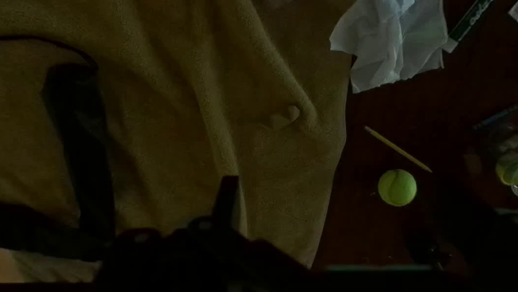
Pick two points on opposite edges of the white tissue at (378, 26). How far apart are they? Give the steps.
Real size ≈ 15.9 cm
Opposite edges: (333, 29), (445, 23)
Apparent size = √((445 − 333)² + (29 − 23)²) = 112 px
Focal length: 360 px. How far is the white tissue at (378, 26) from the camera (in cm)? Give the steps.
Depth = focal length × real size ÷ apparent size = 360 × 15.9 ÷ 112 = 51.1 cm
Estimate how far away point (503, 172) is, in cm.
62.8
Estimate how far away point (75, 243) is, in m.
0.60
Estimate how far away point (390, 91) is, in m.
0.56
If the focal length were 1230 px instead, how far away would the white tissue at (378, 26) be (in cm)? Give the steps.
Depth = focal length × real size ÷ apparent size = 1230 × 15.9 ÷ 112 = 174.6 cm
